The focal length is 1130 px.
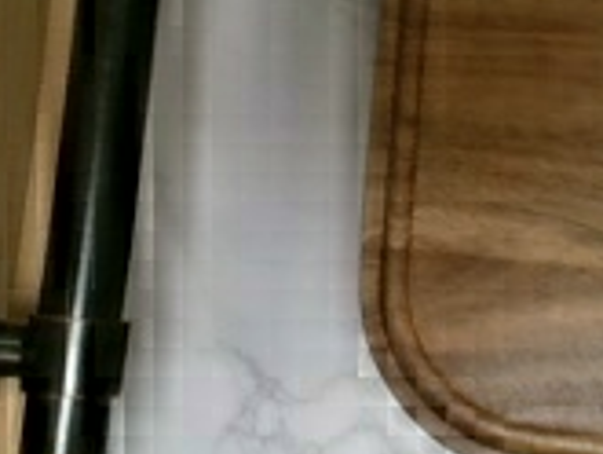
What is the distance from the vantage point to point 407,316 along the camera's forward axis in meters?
0.346

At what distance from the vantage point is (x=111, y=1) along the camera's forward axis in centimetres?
29.5

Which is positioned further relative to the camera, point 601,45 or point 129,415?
point 129,415

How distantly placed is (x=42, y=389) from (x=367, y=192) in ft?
0.385

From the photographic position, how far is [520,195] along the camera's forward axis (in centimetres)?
34.3

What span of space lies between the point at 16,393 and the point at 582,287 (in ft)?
0.583

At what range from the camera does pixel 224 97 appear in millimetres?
381

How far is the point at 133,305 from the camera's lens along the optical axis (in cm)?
38.2

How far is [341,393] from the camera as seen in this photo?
364 mm

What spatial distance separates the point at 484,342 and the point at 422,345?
0.062 feet

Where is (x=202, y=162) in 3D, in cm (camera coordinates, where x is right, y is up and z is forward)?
(-3.3, 2.2, 38.1)

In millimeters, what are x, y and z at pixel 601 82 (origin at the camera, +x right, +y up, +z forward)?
(93, 45, 341)

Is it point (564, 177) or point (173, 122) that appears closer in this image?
point (564, 177)

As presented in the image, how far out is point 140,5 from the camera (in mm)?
297

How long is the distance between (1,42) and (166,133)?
2.72 inches

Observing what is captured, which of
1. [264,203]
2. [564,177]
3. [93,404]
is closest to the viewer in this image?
[93,404]

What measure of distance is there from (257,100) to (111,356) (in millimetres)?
120

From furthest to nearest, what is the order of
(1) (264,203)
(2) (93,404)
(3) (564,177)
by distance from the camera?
(1) (264,203)
(3) (564,177)
(2) (93,404)

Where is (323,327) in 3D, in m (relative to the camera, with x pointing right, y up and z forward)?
(0.007, -0.032, 0.367)

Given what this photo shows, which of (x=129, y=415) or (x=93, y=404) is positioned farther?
(x=129, y=415)

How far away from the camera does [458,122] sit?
349mm

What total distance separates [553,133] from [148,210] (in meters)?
0.137

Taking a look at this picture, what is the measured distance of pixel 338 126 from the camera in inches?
14.64
